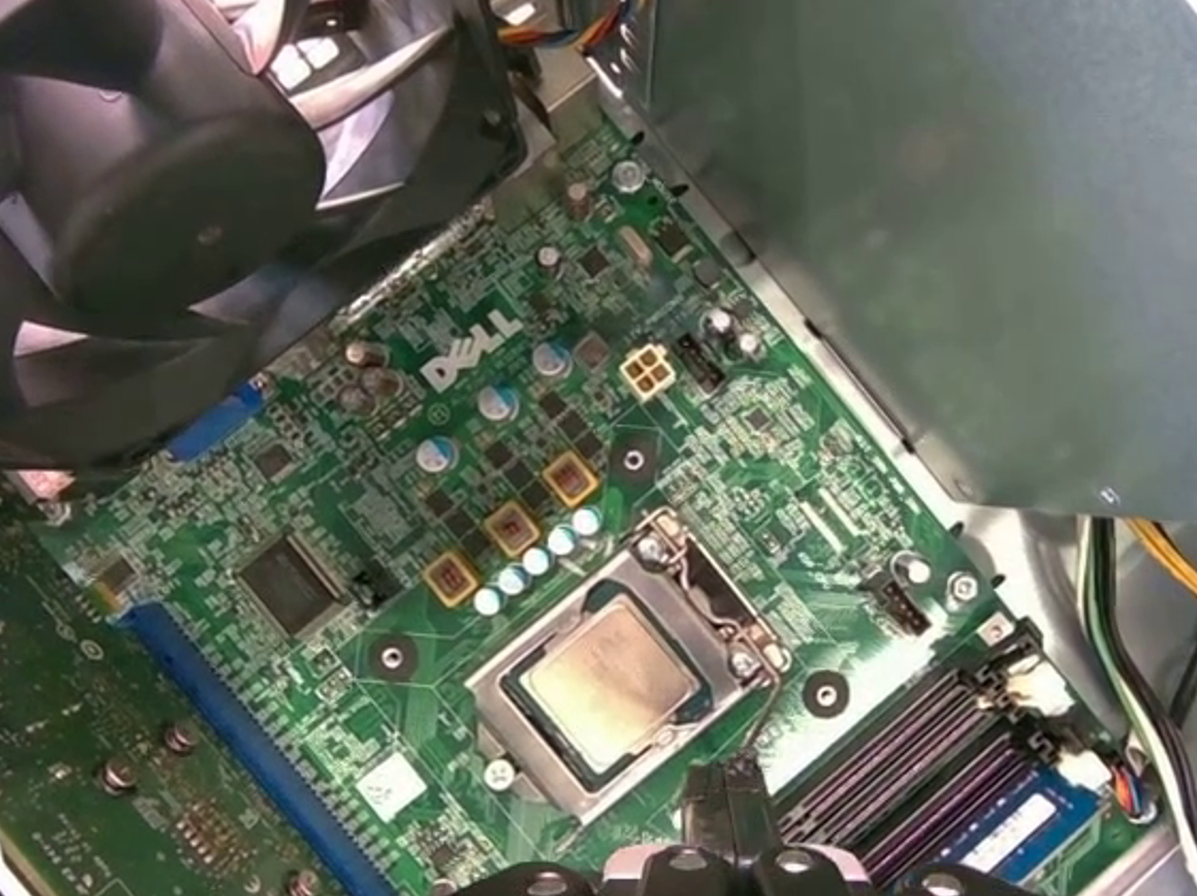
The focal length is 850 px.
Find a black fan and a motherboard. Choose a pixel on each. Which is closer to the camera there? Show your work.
Black fan: pixel (190, 212), depth ≈ 10.2 cm
Motherboard: pixel (547, 536), depth ≈ 20.3 cm
Compare the depths: 10.2 < 20.3
Answer: black fan
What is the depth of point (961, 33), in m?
0.097
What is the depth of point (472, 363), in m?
0.207
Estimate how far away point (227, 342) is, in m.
0.147
